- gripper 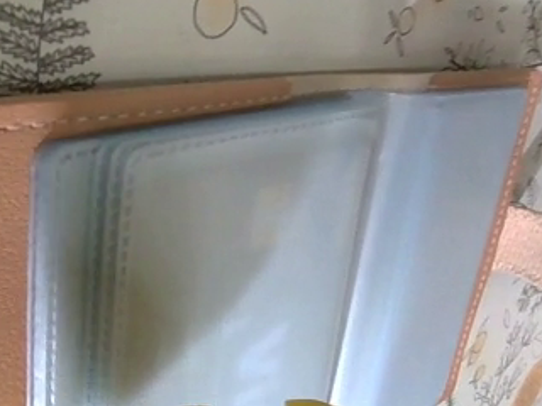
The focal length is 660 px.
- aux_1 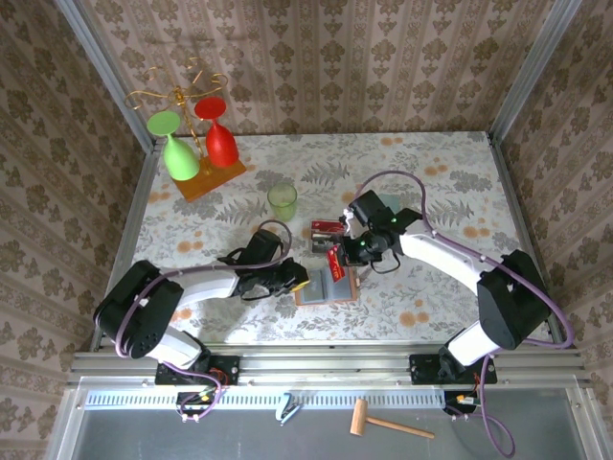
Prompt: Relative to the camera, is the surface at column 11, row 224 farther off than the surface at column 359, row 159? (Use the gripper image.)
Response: No.

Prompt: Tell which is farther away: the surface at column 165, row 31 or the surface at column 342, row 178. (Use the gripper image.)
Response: surface at column 342, row 178

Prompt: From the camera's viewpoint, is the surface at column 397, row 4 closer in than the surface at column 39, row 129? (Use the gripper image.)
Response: No.

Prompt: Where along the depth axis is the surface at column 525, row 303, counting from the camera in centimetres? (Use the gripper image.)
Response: 26.9

